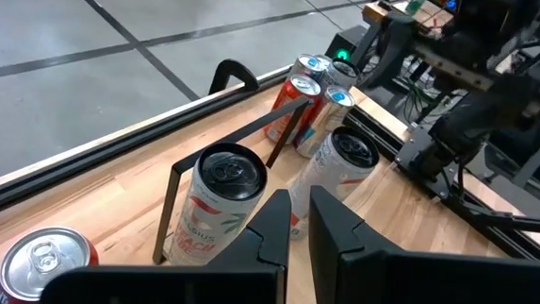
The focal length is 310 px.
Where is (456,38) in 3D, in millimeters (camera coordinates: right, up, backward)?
(193, 118, -317)

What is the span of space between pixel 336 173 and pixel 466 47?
186mm

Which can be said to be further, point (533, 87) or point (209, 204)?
point (533, 87)

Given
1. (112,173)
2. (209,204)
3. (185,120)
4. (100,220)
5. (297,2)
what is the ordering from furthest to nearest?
1. (297,2)
2. (185,120)
3. (112,173)
4. (100,220)
5. (209,204)

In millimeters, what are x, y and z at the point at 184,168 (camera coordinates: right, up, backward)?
(-69, -13, -243)

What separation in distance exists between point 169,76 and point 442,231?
180.7 cm

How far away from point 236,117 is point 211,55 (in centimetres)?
189.9

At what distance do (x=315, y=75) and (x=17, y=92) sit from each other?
5.218ft

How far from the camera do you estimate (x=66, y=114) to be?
57.15 inches

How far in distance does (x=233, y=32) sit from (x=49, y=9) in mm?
1355

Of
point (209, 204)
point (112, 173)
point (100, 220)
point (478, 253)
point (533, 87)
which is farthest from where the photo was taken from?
point (478, 253)

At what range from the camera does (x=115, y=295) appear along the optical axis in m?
0.036

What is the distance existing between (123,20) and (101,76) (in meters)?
0.706

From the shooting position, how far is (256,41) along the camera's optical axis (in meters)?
2.762

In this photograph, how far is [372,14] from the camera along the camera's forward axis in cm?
157.2

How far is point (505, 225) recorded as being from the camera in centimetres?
60.0

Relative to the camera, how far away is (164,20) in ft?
7.889

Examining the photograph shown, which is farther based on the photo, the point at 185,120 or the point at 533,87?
the point at 185,120

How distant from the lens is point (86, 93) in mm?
1591

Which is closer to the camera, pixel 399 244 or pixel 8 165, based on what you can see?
pixel 399 244

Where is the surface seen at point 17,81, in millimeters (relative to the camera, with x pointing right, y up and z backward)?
(-1261, 351, -1471)

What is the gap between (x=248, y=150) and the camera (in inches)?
9.78

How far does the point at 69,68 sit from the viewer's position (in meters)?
1.665
